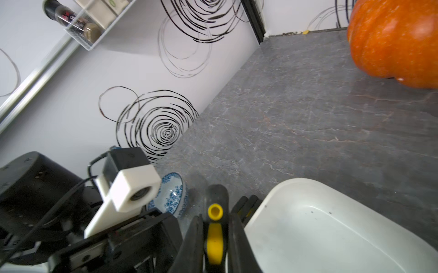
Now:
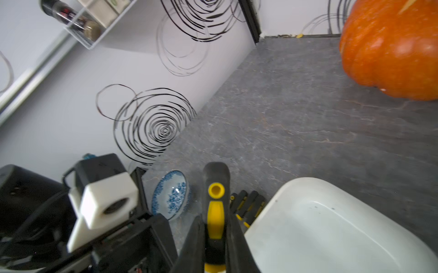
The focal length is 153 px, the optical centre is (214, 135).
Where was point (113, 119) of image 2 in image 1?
[115, 121]
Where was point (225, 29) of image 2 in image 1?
[228, 30]
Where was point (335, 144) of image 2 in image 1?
[345, 144]
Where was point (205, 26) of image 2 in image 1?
[207, 28]
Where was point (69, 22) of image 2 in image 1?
[68, 24]
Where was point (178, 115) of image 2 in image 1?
[180, 117]
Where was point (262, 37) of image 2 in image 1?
[266, 37]
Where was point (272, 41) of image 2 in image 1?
[277, 39]
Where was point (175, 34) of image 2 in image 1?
[177, 36]
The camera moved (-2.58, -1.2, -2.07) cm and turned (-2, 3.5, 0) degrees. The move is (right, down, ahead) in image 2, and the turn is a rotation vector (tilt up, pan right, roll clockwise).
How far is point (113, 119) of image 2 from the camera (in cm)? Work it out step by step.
Match in image 1: (115, 121)
Lens distortion: small
Corrected for the turn = (115, 121) rotated by (2, -3.5, 0) degrees = (101, 115)
Shift in x = 101 − 113 = -12 px
Pixels from centre = 101 − 214 = -113 px
Depth = (focal length × move right − pixels from centre × move ahead) ÷ shift = (153 × (-2.58) − (-113) × (-2.07)) ÷ (-12) = (-394.74 − 233.91) ÷ (-12) = -628.65 ÷ (-12) = 52.4 cm
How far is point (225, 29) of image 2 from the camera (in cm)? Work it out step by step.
Match in image 1: (228, 30)
Lens distortion: small, but non-square pixels can throw off triangulation
Depth ≈ 59.2 cm
